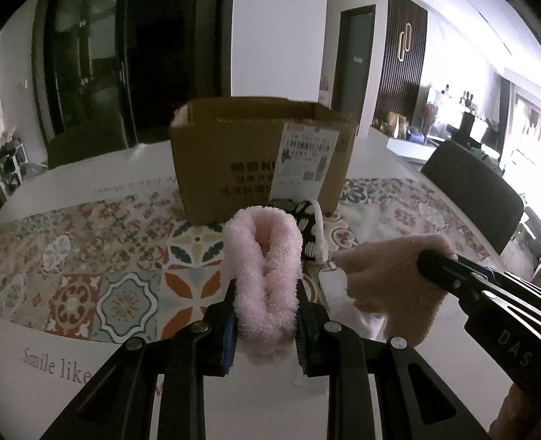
Comparing the spot at pixel (x=380, y=92) and the patterned tile-print runner at (x=88, y=259), the smaller distance from the camera belongs to the patterned tile-print runner at (x=88, y=259).
From the camera's viewpoint, the farther of the light pink fluffy sock at (x=264, y=259) and the open cardboard box at (x=261, y=158) is the open cardboard box.
From the camera's viewpoint, the farther of the spot at pixel (x=243, y=63) and the spot at pixel (x=94, y=175) is the spot at pixel (x=243, y=63).
Measured from the camera, the white paper tag at (x=340, y=291) is 24.1 centimetres away.
The spot at pixel (x=436, y=155) and the spot at pixel (x=103, y=170) differ in depth, and the closer of them is the spot at pixel (x=103, y=170).
Checking the spot at pixel (x=236, y=80) against the spot at pixel (x=426, y=153), the one with less depth is the spot at pixel (x=236, y=80).
